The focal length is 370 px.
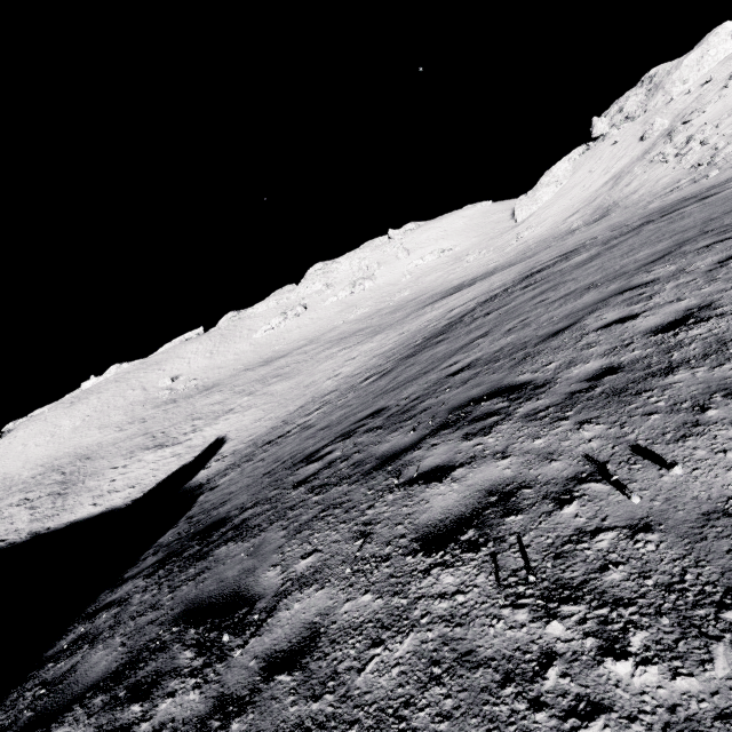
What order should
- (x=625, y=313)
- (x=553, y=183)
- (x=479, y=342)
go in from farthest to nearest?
(x=553, y=183) > (x=479, y=342) > (x=625, y=313)

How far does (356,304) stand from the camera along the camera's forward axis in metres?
69.9

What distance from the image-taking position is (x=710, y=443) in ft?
7.79

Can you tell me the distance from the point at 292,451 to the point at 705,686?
11006mm

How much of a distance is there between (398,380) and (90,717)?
35.0ft

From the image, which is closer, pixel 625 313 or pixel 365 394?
pixel 625 313

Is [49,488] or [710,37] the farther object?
[710,37]

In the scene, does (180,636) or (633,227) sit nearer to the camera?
(180,636)

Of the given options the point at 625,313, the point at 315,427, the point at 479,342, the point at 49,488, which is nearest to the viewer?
the point at 625,313

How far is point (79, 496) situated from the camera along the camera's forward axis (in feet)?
104

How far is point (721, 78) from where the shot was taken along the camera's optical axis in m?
43.3

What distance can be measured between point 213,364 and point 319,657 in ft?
234

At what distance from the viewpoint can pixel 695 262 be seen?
6656 millimetres

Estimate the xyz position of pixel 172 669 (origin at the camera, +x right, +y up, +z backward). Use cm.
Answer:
(-153, -240, -289)

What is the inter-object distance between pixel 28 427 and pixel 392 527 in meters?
87.7

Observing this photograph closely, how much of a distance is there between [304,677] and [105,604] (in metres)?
5.71

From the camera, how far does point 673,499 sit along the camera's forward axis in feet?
6.93

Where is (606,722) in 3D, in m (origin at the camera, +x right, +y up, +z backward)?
(0.89, -1.31, -1.35)

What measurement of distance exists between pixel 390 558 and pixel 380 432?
12.6 ft

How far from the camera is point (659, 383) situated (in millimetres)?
3428

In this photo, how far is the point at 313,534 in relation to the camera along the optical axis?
12.7ft

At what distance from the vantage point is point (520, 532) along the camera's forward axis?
8.05ft

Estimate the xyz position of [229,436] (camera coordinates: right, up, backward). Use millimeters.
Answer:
(-11734, -6039, -31422)
